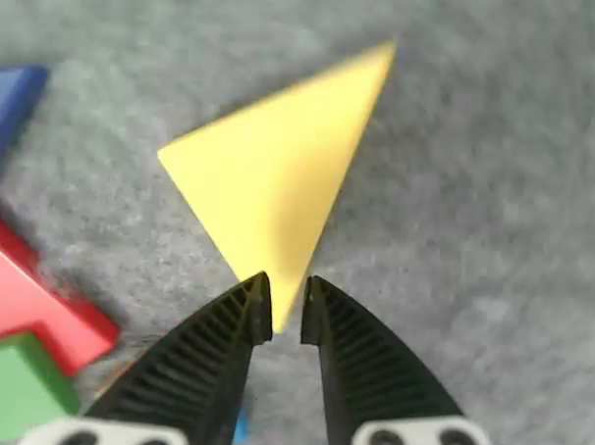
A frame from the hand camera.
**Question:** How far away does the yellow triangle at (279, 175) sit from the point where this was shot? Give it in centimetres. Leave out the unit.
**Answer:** 12.5

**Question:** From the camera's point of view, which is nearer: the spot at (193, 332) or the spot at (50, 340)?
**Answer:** spot at (193, 332)

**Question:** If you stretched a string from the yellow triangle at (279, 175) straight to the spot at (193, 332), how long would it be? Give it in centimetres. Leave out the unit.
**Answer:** 4.9

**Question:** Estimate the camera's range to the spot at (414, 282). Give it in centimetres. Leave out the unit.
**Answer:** 14.5

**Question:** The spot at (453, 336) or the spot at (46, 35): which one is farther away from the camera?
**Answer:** spot at (453, 336)

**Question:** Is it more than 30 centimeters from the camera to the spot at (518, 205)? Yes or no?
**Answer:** no

